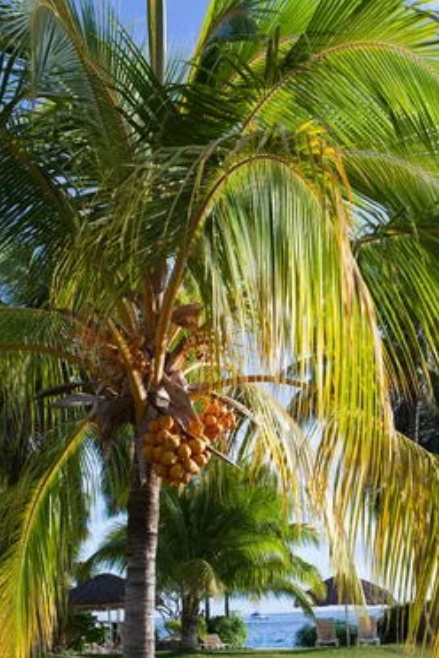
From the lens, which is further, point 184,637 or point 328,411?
point 184,637

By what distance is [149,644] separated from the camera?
635cm

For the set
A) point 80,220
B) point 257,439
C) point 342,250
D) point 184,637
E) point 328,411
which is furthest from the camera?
point 184,637

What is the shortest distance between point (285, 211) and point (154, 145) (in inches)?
63.2

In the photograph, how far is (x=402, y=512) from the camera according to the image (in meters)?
4.89

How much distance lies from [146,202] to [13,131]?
166 centimetres

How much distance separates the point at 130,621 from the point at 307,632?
85.3 feet

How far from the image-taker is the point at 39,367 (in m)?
7.63

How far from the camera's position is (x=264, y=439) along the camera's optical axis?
652cm

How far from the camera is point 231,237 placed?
13.7 ft

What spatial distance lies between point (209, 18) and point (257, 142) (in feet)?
7.72

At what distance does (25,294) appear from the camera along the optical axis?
684cm

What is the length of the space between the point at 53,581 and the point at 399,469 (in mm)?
4073

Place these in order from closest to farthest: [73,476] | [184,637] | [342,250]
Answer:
[342,250], [73,476], [184,637]

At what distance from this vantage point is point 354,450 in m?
4.69

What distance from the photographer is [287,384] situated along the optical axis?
242 inches

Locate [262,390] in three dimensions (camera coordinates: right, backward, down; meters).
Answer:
(0.29, -6.87, 0.41)

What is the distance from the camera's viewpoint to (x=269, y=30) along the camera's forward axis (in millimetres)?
6080

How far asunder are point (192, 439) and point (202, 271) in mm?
1281

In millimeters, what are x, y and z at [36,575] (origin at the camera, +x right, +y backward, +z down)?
(-1379, -7732, 1859)

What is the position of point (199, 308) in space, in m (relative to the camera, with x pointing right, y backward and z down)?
(-0.12, -6.01, -0.12)

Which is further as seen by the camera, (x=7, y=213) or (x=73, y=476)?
(x=73, y=476)

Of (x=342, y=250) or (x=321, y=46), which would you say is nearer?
(x=342, y=250)
